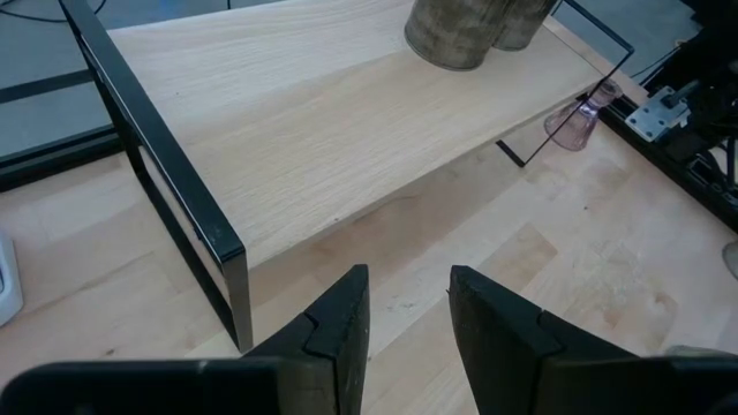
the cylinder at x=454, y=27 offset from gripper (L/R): right 2.1 inches
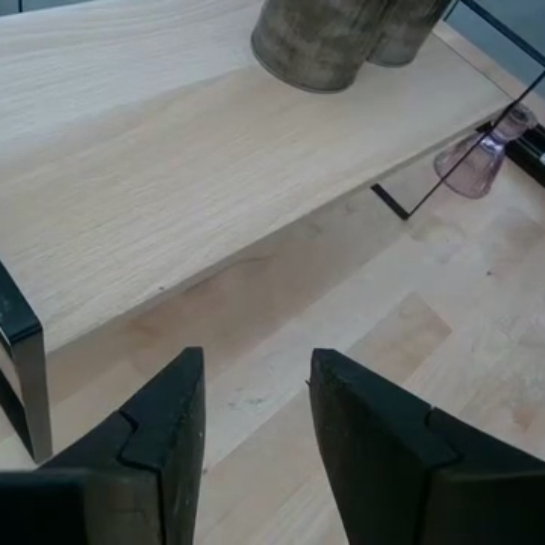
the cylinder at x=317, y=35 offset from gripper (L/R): right 2.1 inches
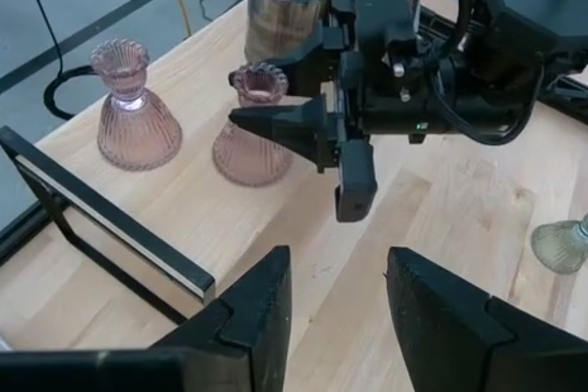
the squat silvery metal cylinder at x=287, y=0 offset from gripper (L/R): left 0.8 inches
